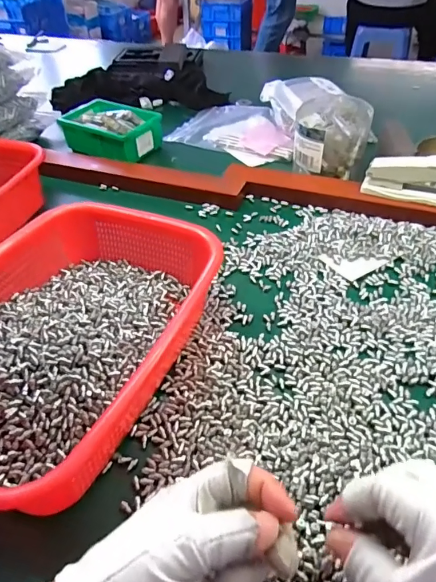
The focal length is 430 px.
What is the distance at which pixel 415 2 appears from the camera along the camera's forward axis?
2.248m

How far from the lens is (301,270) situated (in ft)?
1.554

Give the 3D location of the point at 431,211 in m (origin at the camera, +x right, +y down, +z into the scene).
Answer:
(0.253, -0.095, 0.512)

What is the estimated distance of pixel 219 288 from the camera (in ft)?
1.510

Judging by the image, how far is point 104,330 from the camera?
0.380m

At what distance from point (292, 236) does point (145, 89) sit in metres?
0.542

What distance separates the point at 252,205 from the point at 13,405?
1.262ft

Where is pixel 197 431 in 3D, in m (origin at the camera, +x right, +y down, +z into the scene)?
(-0.016, 0.110, 0.338)

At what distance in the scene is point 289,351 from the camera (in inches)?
15.35

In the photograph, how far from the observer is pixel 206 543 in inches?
7.87

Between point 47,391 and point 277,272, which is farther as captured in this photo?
point 277,272

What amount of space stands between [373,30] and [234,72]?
787mm

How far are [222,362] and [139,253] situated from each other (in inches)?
6.63

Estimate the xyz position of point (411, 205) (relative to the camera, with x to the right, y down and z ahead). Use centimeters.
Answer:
(23.3, -10.3, 52.0)

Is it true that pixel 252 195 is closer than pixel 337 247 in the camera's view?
No

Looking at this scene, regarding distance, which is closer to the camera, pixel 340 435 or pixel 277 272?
pixel 340 435

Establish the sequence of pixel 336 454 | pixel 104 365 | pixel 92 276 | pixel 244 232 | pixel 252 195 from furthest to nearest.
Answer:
pixel 252 195
pixel 244 232
pixel 92 276
pixel 104 365
pixel 336 454

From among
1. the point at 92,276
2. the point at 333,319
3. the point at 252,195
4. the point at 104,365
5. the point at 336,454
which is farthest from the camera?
the point at 252,195

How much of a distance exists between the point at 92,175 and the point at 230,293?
295 mm

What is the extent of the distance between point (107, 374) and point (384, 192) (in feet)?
1.297

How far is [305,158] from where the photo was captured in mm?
591

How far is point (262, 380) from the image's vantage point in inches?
14.68

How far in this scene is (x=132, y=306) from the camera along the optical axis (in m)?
0.421
